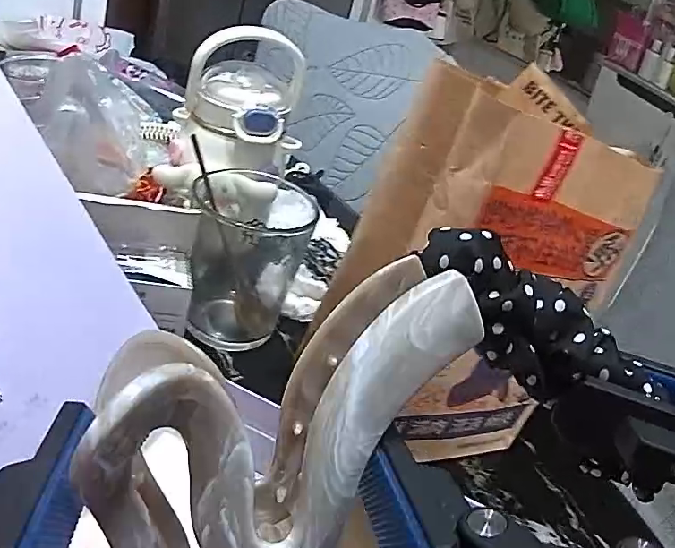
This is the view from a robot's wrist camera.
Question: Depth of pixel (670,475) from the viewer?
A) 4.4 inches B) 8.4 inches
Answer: A

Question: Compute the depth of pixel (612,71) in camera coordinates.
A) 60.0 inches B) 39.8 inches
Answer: A

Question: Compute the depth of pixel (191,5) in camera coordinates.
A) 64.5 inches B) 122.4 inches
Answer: B

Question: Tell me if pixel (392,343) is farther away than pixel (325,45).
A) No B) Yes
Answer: A

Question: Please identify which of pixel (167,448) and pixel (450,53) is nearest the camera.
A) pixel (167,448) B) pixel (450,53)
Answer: A

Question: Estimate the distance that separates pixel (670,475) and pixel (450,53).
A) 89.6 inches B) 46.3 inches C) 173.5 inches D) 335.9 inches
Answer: A

